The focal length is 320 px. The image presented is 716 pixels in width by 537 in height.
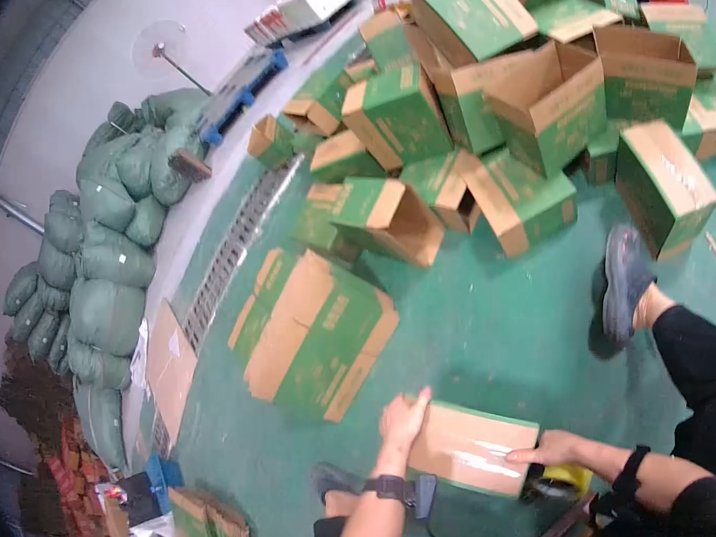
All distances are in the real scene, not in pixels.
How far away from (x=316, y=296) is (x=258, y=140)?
1.02 m

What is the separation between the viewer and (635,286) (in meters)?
0.44

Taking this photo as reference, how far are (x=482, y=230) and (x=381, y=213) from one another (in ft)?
0.96

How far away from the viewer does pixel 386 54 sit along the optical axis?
0.81 metres

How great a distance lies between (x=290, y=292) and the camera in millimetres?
751

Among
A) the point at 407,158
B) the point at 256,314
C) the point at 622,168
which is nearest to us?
the point at 622,168

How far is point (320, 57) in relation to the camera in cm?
211.4

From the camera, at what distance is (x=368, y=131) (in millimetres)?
748

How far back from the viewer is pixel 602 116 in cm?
49.5

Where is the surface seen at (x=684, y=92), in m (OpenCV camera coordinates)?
(0.666, -0.390, 0.322)

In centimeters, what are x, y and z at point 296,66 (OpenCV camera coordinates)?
(-59.2, -164.9, 224.8)

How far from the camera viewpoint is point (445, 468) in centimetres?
42.4

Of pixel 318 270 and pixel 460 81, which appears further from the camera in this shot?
pixel 318 270

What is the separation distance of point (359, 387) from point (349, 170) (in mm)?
631

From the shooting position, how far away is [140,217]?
238.7 cm

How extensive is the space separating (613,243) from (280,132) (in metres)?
1.59

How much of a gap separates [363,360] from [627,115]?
3.044 ft

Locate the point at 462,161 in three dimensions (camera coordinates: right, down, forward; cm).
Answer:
(26.2, -27.8, 76.0)

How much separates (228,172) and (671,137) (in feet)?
7.74

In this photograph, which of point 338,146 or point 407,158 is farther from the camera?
point 338,146

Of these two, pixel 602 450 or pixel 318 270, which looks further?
pixel 318 270

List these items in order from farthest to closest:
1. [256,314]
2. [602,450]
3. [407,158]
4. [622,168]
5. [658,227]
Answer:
[256,314] → [407,158] → [622,168] → [658,227] → [602,450]

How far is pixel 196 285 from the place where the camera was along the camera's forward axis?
175.5 centimetres
